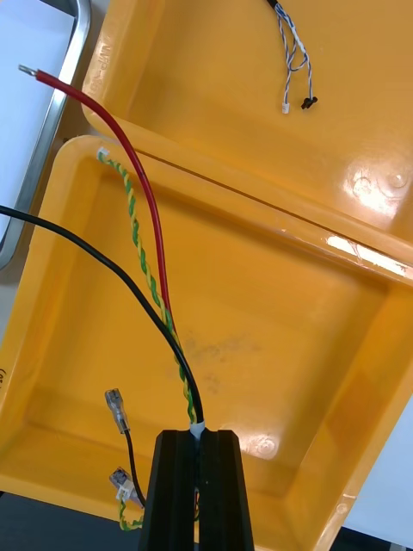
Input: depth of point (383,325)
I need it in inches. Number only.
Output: 13.3
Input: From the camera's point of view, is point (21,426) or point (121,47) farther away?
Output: point (21,426)
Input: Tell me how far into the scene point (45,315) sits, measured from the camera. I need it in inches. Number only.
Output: 11.9
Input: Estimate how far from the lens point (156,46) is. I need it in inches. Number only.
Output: 11.3
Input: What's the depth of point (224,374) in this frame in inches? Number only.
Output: 13.9
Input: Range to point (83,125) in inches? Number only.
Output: 11.7
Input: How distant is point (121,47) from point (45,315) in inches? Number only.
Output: 8.7
